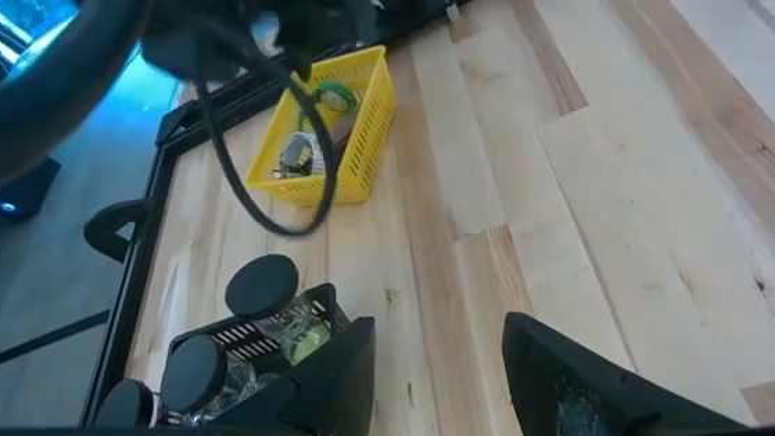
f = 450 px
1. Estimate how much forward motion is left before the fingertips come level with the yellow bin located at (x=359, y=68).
Around 0.378 metres
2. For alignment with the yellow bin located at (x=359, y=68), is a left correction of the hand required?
Yes
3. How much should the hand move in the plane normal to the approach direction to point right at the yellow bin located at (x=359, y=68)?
0.055 metres left, 0.076 metres up
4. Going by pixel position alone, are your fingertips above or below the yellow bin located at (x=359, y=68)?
Below
